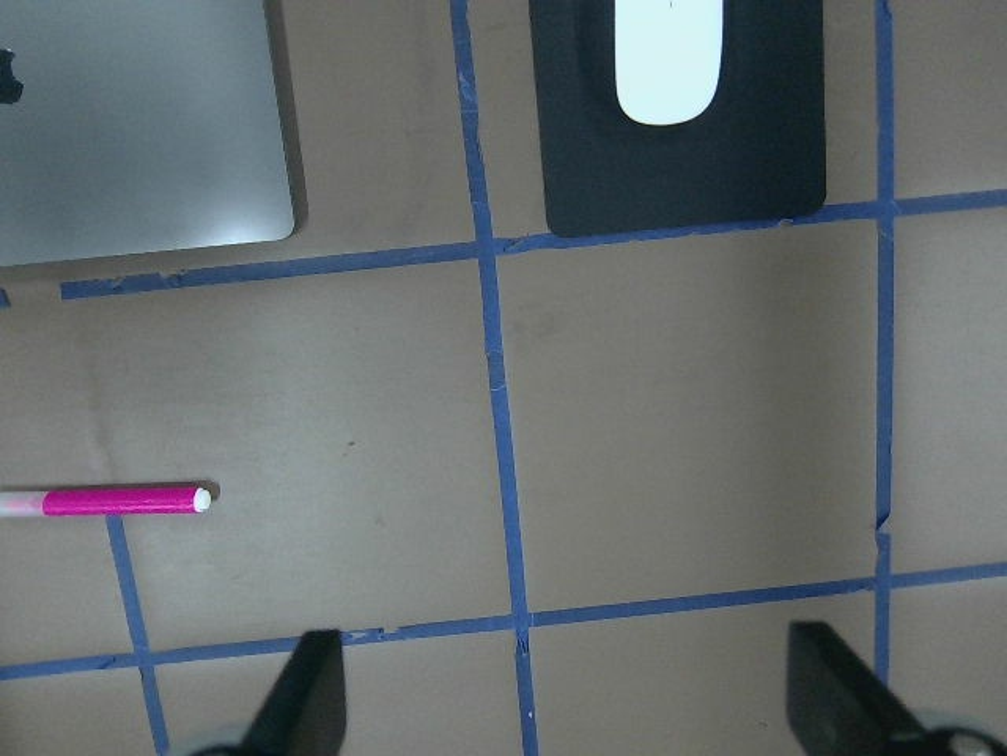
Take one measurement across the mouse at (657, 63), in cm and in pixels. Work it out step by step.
True span ≈ 5.9 cm
Opposite edges: (614, 63), (721, 63)
Span in the image = 721 - 614 = 107 px
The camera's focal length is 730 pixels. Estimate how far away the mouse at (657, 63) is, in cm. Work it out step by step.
Distance = focal length · true span / span in the image = 730 · 5.9 / 107 = 40.3 cm
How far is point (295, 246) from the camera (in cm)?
42.9
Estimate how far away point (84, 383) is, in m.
0.441
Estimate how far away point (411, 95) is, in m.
0.415
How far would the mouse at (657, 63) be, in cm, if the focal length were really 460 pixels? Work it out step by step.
Distance = focal length · true span / span in the image = 460 · 5.9 / 107 = 25.4 cm
